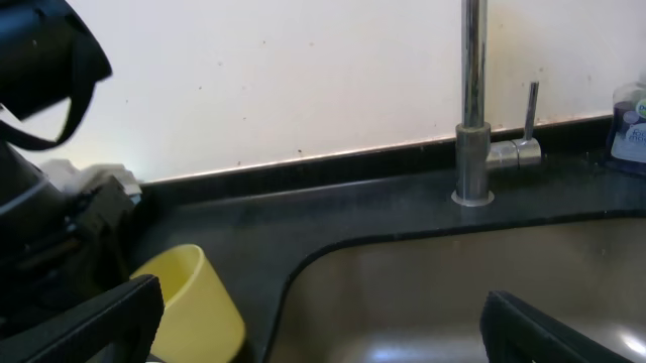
Assuming grippers parked at each side edge of the image and the closer one picks things up, will the left gripper pick up the yellow cup at (193, 296)? yes
Were both items moved onto the same ray from the camera without changing their distances, which would be the occluded one, the yellow cup at (193, 296) or the tap at (473, 121)? the tap
To blur out the tap at (473, 121) for privacy, which half of the image can stay sharp, left or right? left
Would a gripper moving from the tap at (473, 121) to the yellow cup at (193, 296) need to go leftward in the frame? yes
Rebuilding this photo as paper cutout layers, should the yellow cup at (193, 296) be placed behind the tap at (473, 121)? no
